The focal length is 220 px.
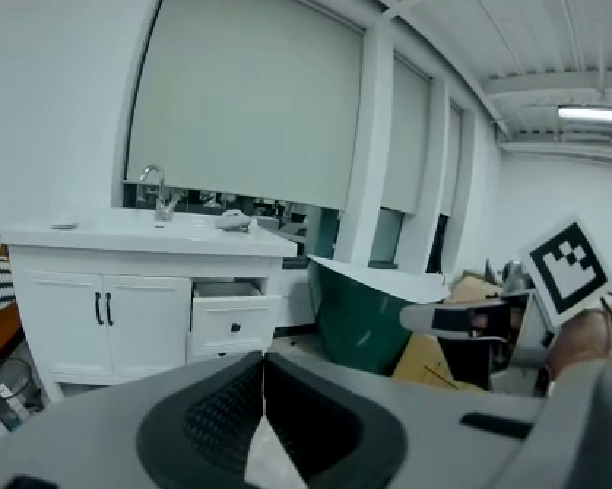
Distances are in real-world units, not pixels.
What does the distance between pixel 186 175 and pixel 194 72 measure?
665 mm

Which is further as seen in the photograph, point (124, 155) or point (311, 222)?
point (311, 222)

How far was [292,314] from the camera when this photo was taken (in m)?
1.543

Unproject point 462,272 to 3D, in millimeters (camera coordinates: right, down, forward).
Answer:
(2123, 364, 2779)

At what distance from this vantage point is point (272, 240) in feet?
2.802

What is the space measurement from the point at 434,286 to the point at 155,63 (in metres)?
2.422

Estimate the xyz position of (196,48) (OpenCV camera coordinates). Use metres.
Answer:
(-0.618, -1.236, 0.987)

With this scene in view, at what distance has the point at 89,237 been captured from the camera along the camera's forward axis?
17.76 inches

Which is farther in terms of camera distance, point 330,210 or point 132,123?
point 330,210

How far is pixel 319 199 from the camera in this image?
1665 mm

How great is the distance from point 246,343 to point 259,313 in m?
0.136

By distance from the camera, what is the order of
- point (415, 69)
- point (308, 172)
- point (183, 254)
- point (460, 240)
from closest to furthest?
point (183, 254) < point (308, 172) < point (415, 69) < point (460, 240)

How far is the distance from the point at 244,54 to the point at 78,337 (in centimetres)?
178.5

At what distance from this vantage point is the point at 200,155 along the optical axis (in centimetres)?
117.2

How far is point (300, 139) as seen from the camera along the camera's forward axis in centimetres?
148.0

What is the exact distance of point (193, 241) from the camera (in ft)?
2.042

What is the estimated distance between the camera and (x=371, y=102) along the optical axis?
1578 mm

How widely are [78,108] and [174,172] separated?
2.103 ft

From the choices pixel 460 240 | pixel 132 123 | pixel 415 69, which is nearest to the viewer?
pixel 132 123

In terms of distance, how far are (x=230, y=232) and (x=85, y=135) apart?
2.958 ft

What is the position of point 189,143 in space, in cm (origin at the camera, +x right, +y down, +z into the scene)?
(-67.3, -61.1, 111.9)

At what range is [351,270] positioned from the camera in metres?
1.596

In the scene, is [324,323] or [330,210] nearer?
[324,323]
